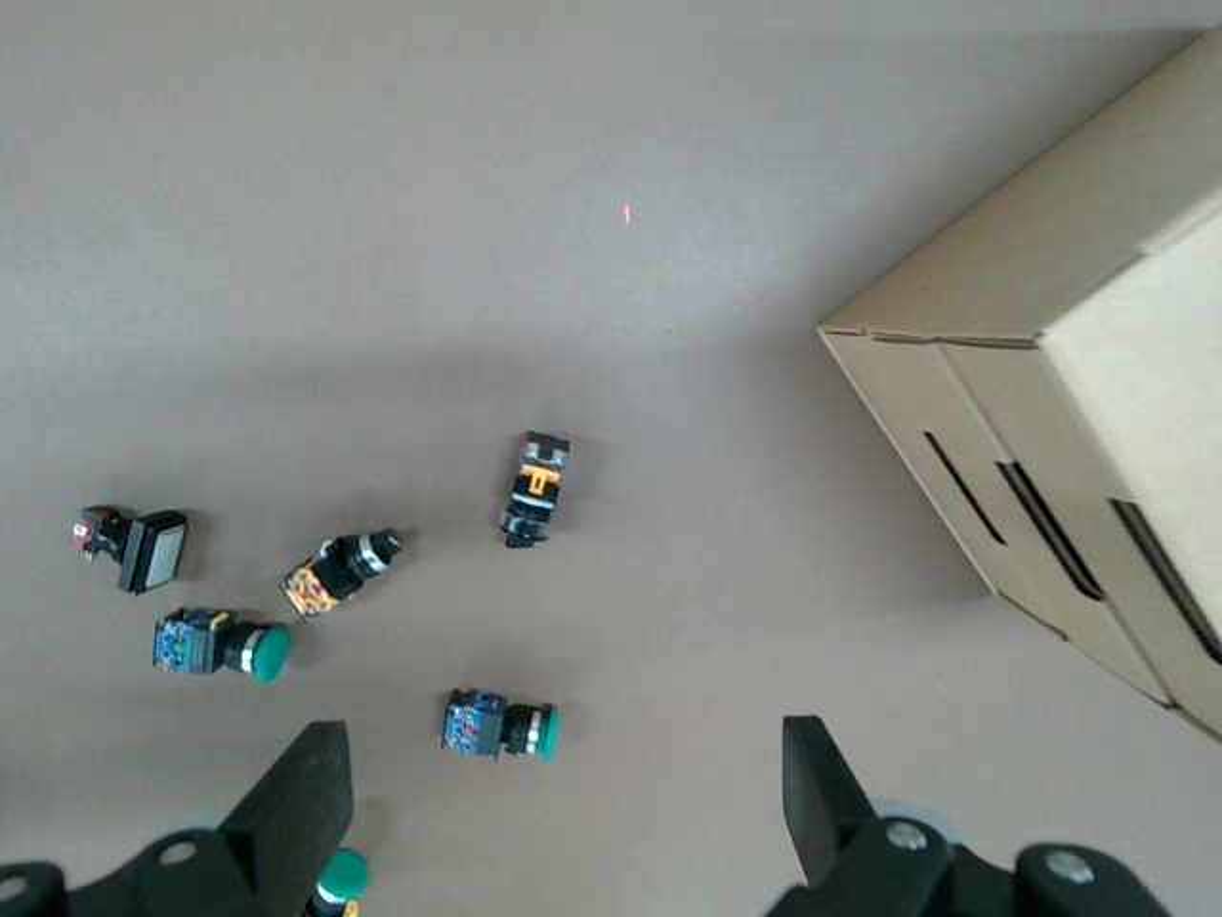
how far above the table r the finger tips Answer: To bring its tips level with the table, the hand must descend 35.0 cm.
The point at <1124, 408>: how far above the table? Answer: Relative to the table, the height of the point at <1124, 408> is 25.4 cm.
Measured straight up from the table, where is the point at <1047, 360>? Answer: Measured up from the table, the point at <1047, 360> is at 24.9 cm.
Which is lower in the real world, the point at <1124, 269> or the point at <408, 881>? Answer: Of the point at <1124, 269> and the point at <408, 881>, the point at <408, 881> is lower.
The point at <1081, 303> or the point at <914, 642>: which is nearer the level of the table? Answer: Of the point at <1081, 303> and the point at <914, 642>, the point at <914, 642> is lower.
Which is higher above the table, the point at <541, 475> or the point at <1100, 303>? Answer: Of the point at <541, 475> and the point at <1100, 303>, the point at <1100, 303> is higher.
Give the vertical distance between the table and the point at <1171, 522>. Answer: Measured up from the table, the point at <1171, 522> is at 25.4 cm.
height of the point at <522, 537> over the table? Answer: Measured up from the table, the point at <522, 537> is at 2.6 cm.
